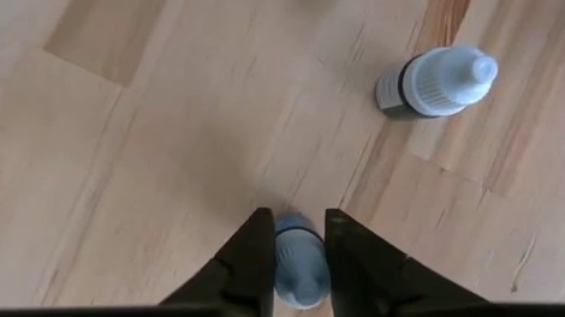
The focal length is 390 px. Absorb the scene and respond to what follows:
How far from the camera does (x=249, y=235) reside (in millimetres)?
85

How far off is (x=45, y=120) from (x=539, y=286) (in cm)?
18.1

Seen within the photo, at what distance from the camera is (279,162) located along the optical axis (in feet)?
0.434

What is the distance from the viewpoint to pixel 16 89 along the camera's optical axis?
0.125m

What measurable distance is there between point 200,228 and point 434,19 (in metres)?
0.107

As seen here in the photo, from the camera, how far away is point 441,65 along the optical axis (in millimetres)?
95

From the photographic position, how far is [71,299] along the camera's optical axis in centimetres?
13.0

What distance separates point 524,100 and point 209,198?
114 mm

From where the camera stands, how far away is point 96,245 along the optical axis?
129 mm

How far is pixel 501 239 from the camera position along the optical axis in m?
0.139

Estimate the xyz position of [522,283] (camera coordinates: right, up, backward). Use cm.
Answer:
(8.5, -4.5, -14.1)

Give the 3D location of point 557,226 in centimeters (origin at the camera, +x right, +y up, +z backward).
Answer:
(9.7, -2.4, -14.0)

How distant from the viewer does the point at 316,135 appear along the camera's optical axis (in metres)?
0.132

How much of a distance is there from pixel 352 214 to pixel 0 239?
0.121 meters
